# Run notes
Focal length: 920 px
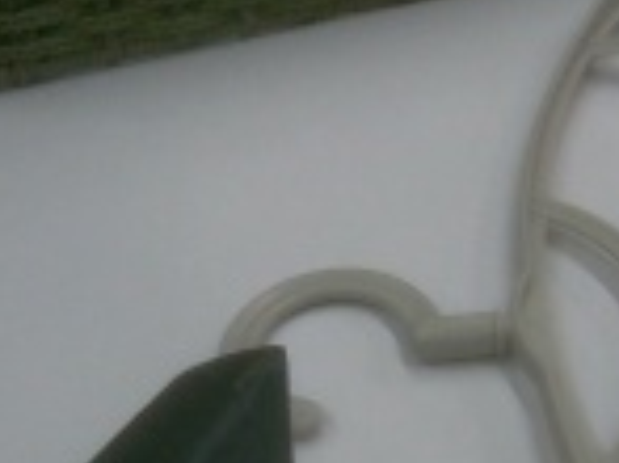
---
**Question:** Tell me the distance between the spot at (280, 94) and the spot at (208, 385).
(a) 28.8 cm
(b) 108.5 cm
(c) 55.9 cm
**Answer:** a

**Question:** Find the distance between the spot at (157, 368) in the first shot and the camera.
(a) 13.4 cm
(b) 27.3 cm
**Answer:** b

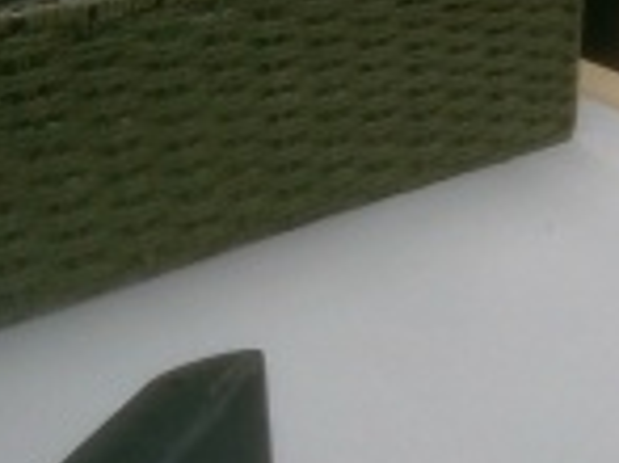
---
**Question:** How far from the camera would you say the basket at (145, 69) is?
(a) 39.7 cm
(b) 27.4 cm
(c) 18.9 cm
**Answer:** a

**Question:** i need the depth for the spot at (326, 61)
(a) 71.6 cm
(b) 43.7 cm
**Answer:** b

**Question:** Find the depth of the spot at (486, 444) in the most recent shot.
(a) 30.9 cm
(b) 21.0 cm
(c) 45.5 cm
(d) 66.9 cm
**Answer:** a

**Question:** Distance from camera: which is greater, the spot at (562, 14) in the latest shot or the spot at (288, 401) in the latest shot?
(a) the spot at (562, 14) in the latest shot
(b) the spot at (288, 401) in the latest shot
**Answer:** a

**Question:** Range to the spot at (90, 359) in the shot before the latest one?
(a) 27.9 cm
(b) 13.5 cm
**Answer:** a

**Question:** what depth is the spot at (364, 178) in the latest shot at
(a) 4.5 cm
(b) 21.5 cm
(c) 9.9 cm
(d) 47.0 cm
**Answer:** d

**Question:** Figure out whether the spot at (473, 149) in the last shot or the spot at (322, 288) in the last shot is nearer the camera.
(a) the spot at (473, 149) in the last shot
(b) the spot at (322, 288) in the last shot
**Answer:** b

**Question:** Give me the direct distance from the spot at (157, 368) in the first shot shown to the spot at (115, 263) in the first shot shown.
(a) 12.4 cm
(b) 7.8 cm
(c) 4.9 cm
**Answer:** c

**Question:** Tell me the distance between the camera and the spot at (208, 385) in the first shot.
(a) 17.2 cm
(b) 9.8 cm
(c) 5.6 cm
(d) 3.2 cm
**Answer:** b

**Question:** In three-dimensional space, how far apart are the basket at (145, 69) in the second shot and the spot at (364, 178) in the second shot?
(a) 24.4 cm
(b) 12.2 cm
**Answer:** b

